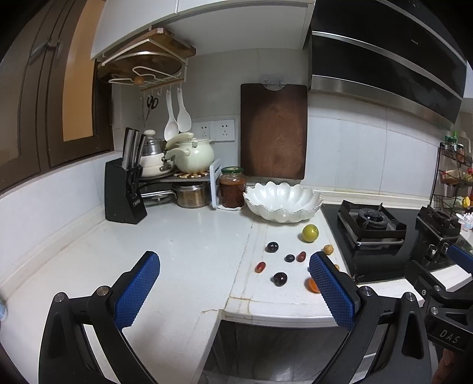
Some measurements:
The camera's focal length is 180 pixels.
In the real world, the longest dimension of the jar near (232, 180) is about 153 mm.
Width-wise, the jar near (232, 180) comes in at 94 mm.
The distance between the lens and the knife block is 542 mm.
In the real scene, the white scalloped bowl near (283, 203) and the jar near (232, 180) are separated by 225 mm, point to point.
